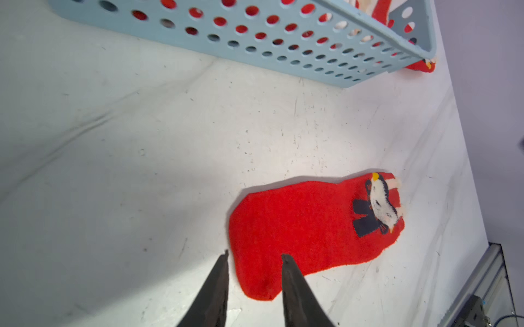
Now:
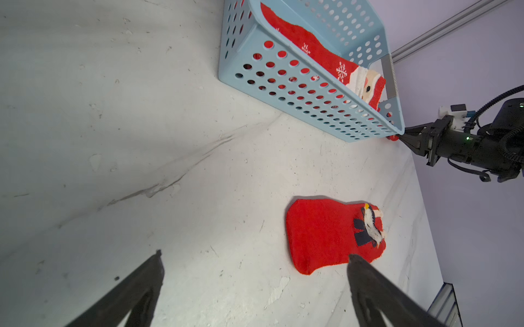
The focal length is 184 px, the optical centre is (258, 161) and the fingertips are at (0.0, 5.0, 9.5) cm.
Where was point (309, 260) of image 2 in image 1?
[273, 277]
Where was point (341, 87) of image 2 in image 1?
out of view
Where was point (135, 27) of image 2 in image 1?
out of view
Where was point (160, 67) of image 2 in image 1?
out of view
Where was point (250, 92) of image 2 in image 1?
[143, 32]
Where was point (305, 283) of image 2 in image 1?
[267, 310]
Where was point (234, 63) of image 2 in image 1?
out of view
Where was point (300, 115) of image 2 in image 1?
[252, 59]
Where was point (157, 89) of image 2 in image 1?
out of view
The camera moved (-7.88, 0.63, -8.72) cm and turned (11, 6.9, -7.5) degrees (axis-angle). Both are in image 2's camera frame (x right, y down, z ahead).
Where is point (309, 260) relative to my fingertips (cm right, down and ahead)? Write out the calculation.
Same point in image 1: (273, 277)
Lens distortion: small
With the camera's turn undone = (273, 277) rotated by (-11, -6.9, 7.5) degrees = (231, 334)
Parallax in x = 231 - 309 = -78 px
Pixels from centre = 231 - 258 = -27 px
Depth = (focal length × move right - pixels from centre × move ahead) / parallax = (184 × (-7.88) - (-27) × (-8.72)) / (-78) = (-1449.92 - 235.44) / (-78) = -1685.36 / (-78) = 21.6 cm
Right of the camera ≈ 6.0 cm
Down from the camera ≈ 10.9 cm
From the fingertips = (right, down, depth) - fingertips = (6.0, 10.9, 21.6) - (0.0, 5.0, 9.5) = (6.0, 5.9, 12.1) cm
Between the fingers? no
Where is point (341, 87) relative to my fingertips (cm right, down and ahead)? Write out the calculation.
Same point in image 1: out of view, so can't triangulate
Estimated depth ≈ 18.5 cm
Right of the camera ≈ 8.4 cm
Down from the camera ≈ -6.9 cm
From the fingertips = (right, down, depth) - fingertips = (8.4, -6.9, 18.5) - (0.0, 5.0, 9.5) = (8.4, -11.9, 9.0) cm
Between the fingers? no
